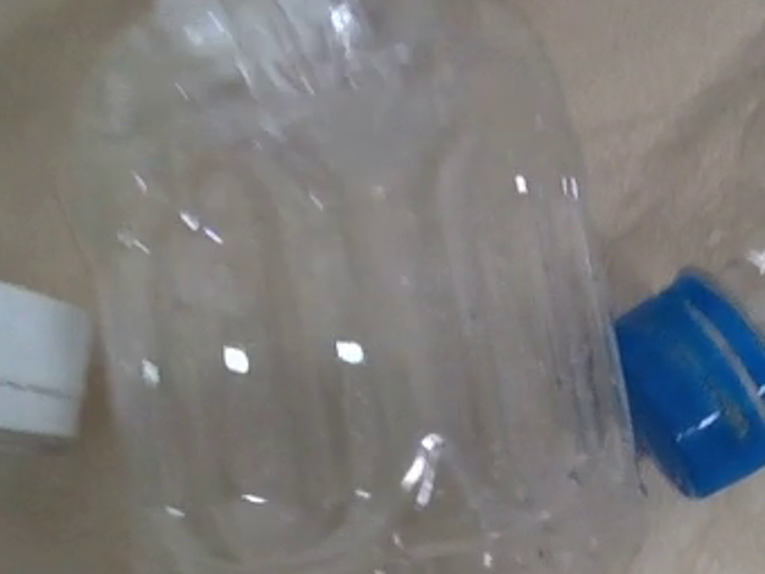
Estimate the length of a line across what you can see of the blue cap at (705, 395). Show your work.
True size: about 2.9 cm
Edges: (641, 303), (757, 470)
Apparent size = sqrt((757 - 641)^2 + (470 - 303)^2) = 203 px
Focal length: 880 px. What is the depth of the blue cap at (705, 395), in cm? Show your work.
Distance = focal length * true size / apparent size = 880 * 2.9 / 203 = 12.6 cm
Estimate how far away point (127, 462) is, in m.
0.138
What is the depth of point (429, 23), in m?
0.140
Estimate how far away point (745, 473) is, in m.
0.125
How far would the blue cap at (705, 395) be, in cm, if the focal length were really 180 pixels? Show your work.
Distance = focal length * true size / apparent size = 180 * 2.9 / 203 = 2.6 cm
